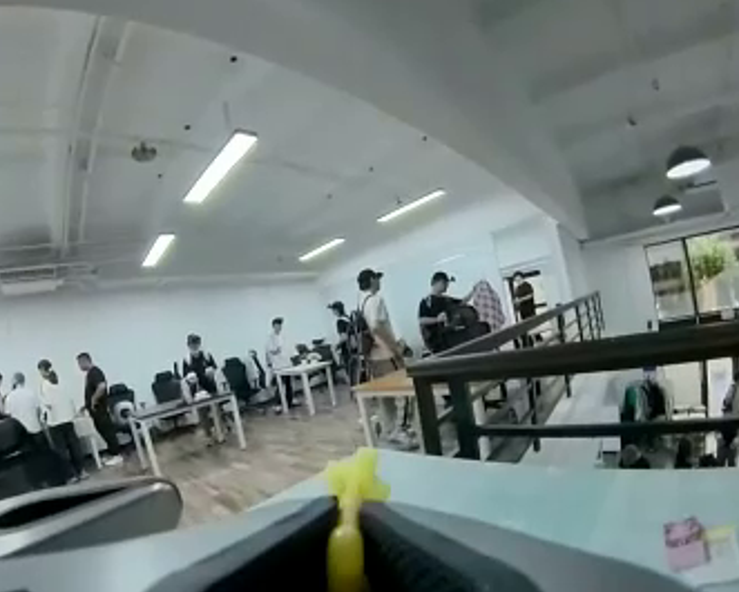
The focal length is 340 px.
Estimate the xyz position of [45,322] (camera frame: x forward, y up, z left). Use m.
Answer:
(3.662, -0.253, 4.630)

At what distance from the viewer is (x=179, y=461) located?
3.404 m

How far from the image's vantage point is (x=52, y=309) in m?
3.767

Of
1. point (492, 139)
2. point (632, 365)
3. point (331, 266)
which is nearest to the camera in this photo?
point (632, 365)

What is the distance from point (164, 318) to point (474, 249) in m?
5.106

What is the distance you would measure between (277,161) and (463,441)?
390.7 cm

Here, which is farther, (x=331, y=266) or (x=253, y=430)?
(x=331, y=266)

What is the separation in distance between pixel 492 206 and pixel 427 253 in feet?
4.156

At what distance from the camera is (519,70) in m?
3.162

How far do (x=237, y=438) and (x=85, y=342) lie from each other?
274.7 centimetres

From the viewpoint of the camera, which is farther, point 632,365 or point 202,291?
point 202,291

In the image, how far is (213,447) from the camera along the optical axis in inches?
149.49

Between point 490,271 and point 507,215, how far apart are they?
3.009 ft

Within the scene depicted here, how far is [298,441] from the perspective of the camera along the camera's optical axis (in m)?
3.657

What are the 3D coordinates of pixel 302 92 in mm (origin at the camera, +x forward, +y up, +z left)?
(3026, 1978, 625)

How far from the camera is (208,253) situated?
5498 mm

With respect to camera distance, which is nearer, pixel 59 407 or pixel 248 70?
pixel 248 70

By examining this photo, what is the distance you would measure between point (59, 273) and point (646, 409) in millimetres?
9997

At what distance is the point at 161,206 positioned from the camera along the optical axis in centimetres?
413.2

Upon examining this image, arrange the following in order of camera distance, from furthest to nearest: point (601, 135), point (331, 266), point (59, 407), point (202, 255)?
point (331, 266), point (202, 255), point (601, 135), point (59, 407)

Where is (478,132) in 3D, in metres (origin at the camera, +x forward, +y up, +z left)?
(1.877, 0.966, -0.641)

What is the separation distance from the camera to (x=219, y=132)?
127.59 inches

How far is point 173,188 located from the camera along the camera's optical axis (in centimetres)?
386.7
